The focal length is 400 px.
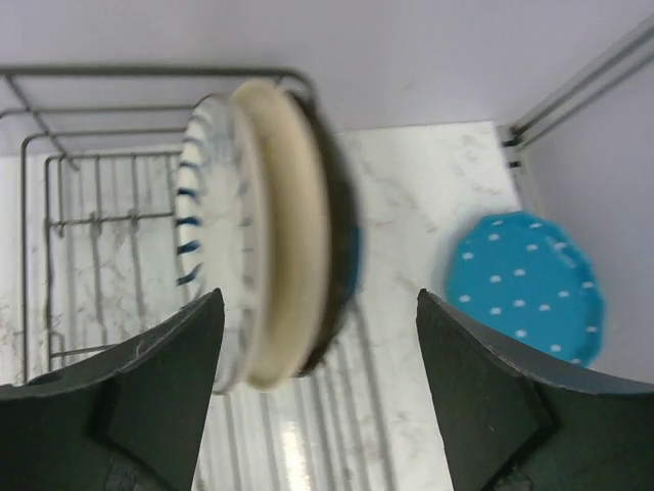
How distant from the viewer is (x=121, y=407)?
0.074 m

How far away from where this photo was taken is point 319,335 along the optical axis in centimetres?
21.6

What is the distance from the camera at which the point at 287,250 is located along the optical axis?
205 mm

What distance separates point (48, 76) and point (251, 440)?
331 mm

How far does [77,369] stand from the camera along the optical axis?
0.080m

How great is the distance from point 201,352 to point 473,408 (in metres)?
0.078

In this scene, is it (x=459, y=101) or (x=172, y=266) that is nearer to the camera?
(x=172, y=266)

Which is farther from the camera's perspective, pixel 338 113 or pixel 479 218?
pixel 479 218

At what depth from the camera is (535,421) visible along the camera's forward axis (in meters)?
0.066

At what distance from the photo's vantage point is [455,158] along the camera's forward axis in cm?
48.4

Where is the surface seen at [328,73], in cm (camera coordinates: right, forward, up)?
(0.3, 35.2, 15.3)

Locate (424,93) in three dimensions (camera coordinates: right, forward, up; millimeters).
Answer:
(104, 417, 160)

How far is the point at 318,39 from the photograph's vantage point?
310mm

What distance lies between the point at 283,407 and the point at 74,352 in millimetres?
183

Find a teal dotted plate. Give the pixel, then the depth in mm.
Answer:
[526, 287], 448 mm

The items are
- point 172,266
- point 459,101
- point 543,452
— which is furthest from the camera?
point 459,101

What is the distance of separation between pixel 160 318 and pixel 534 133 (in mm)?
503

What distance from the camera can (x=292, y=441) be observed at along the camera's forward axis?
0.360 metres
